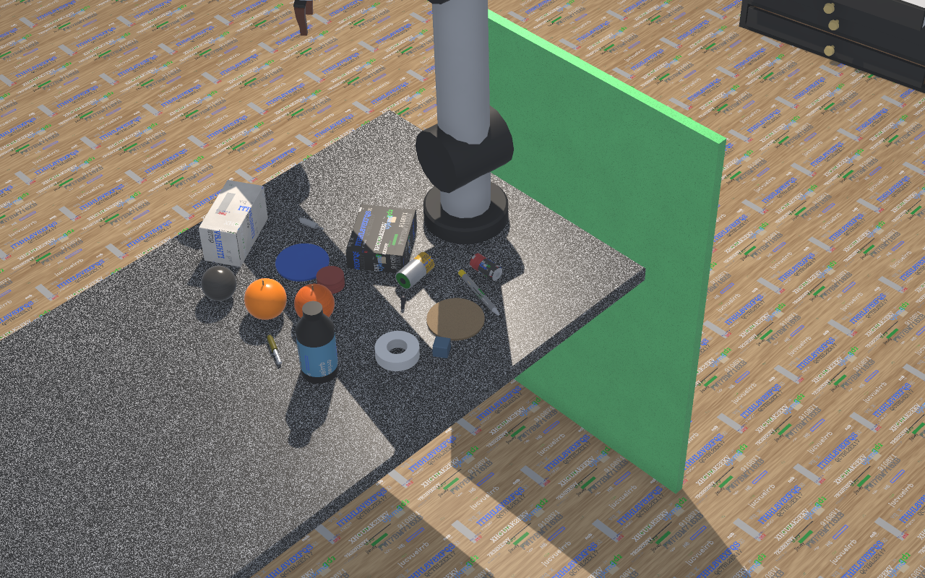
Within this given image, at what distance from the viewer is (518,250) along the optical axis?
254.4cm

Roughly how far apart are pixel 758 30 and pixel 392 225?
2020mm

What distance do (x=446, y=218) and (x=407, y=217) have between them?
6.5 cm

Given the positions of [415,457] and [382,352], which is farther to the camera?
[415,457]

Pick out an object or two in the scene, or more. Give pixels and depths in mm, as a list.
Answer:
- cylinder (331,278): 2472 mm
- plug (274,348): 2376 mm

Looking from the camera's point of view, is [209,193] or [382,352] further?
[209,193]

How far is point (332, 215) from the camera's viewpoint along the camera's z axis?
2.616 m

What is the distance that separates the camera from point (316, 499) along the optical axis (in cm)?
217.1

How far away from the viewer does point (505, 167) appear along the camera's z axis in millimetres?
2923

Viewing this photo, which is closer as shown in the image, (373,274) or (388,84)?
(373,274)

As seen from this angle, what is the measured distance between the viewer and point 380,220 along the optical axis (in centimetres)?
254.3

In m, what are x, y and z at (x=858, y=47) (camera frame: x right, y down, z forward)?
(1.042, -0.637, 4.041)

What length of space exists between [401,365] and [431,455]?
0.841 m

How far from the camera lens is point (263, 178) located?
3809mm

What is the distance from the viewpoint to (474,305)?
244.4 cm

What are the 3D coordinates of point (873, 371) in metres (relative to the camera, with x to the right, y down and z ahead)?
(0.883, 0.176, 3.300)

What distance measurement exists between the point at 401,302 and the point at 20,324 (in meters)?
1.344

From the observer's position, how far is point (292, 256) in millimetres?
2536
